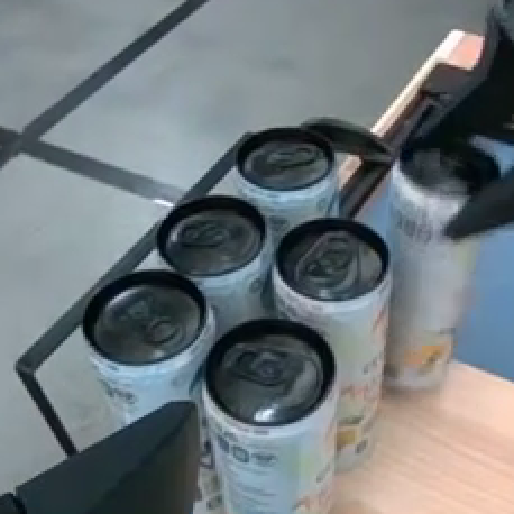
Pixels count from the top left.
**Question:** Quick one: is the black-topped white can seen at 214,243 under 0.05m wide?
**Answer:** no

